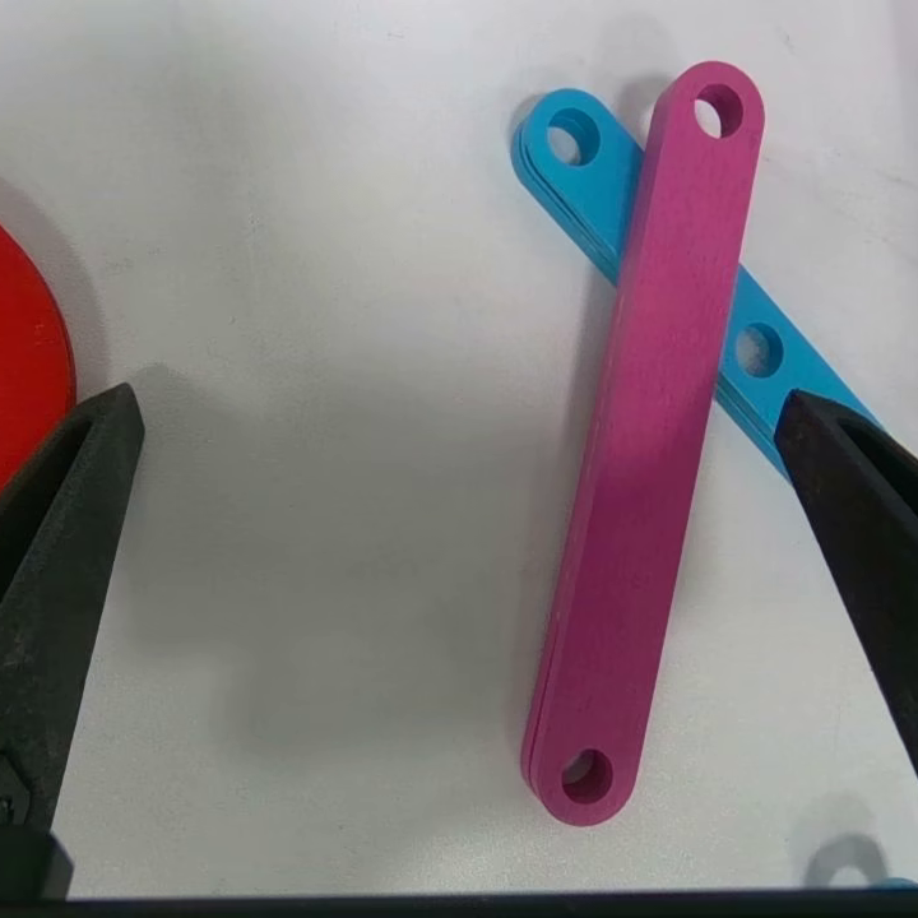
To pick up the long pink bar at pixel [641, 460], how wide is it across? 2.0 cm
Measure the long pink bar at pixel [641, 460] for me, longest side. 13.1 cm
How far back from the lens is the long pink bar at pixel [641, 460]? 13.9 cm
